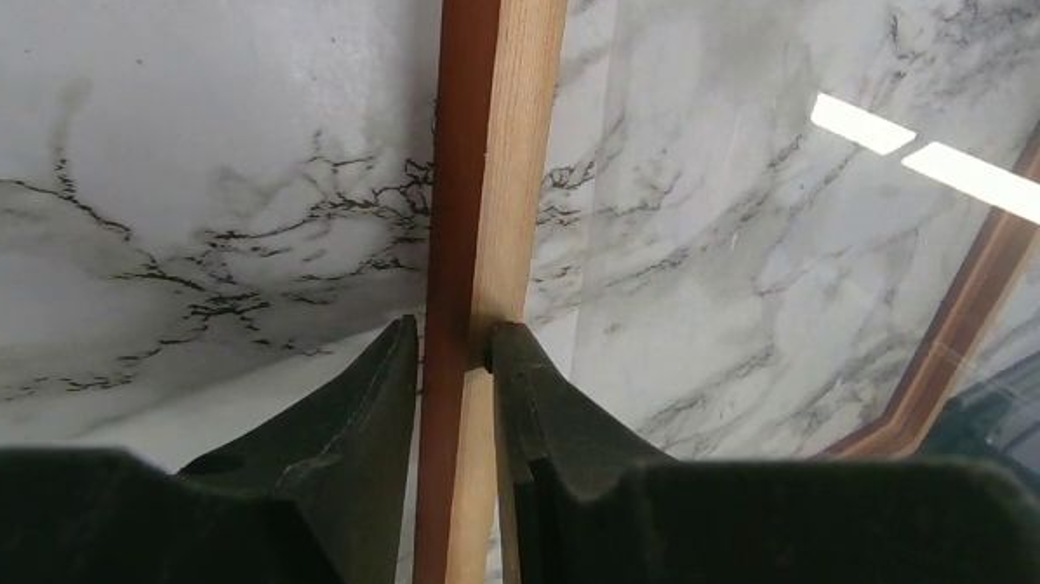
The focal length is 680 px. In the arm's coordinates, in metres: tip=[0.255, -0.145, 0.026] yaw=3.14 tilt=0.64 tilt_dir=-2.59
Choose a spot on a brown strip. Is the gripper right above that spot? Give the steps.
Brown strip: at (999, 252)
Going straight down, the gripper lands at: (459, 339)
Error right in the picture ~ 0.341 m
Error up in the picture ~ -0.098 m (measured in the arm's xy plane; from this camera angle, the point appears above the landing spot)
Picture right, in the arm's axes = (cos(yaw), sin(yaw)) = (cos(3.14), sin(3.14)) = (-1.000, 0.002)
Picture up, in the arm's axes = (-sin(yaw), cos(yaw)) = (-0.002, -1.000)
Move = error right * picture right + error up * picture up = 0.341 * (-1.000, 0.002) + (-0.098) * (-0.002, -1.000) = (-0.341, 0.099) m
New position = tip + move = (0.255, -0.145) + (-0.341, 0.099) = (-0.086, -0.046) m
Distance to move = sqrt((-0.341)**2 + 0.099**2) = 0.355 m
Lined up (within 0.02 m)? 0.355 >= 0.02, so no
